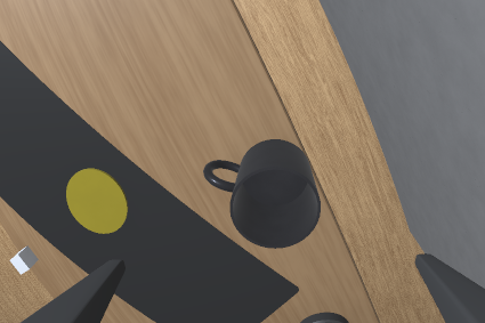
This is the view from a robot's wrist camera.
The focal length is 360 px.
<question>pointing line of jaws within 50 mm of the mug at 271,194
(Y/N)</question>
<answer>N</answer>
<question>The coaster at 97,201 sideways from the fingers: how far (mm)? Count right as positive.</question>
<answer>-234</answer>
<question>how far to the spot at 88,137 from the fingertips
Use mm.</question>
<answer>410</answer>
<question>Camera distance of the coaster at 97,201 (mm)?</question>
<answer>450</answer>
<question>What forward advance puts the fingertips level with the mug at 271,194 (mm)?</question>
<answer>325</answer>
